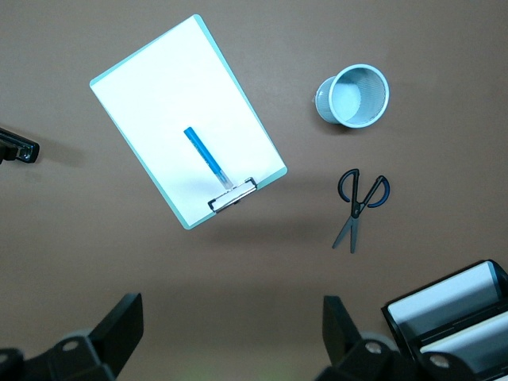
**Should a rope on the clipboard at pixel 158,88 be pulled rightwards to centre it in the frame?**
Yes

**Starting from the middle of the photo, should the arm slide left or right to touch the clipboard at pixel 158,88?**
Left

